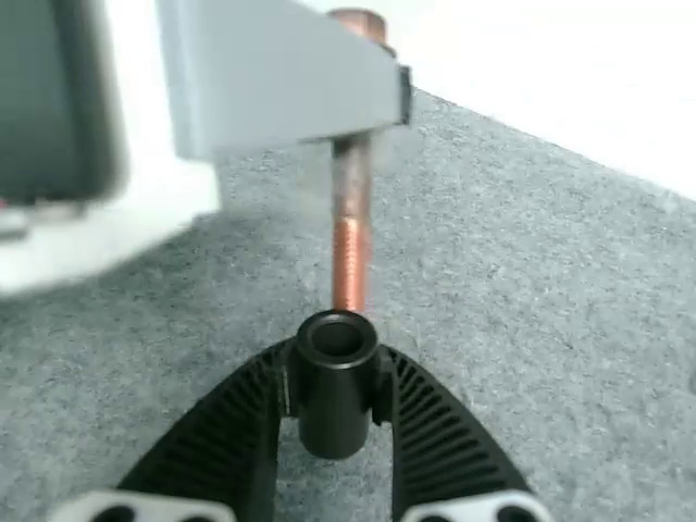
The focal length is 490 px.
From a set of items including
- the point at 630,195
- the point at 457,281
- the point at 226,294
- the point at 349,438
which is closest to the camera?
the point at 349,438

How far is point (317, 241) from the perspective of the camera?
290mm

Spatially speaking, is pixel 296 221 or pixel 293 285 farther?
pixel 296 221

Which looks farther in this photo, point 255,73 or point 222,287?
point 222,287

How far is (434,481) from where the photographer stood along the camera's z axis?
0.083 metres

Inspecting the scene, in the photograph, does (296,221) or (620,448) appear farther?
(296,221)

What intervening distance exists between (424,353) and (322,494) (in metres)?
0.083

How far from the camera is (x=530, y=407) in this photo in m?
0.225

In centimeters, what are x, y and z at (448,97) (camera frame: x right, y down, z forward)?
(8.2, -15.4, 46.1)

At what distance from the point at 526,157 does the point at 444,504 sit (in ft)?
1.190

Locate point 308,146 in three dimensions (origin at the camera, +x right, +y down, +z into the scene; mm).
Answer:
(-40, -87, 369)

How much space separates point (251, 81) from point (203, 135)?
1.2 centimetres

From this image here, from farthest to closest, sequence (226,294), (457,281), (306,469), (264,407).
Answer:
(457,281), (226,294), (306,469), (264,407)

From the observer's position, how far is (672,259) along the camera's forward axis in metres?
0.324

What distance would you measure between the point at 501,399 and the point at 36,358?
0.676 feet

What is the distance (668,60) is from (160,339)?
0.380 m

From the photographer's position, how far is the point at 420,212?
12.84 inches

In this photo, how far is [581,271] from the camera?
30.3cm

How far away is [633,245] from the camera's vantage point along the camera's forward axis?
329mm

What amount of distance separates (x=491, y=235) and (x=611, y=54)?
0.179 m

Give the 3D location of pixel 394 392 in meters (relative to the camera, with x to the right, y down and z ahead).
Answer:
(0.007, 0.029, 0.107)

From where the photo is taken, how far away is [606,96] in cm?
38.4

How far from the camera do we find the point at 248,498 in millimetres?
78
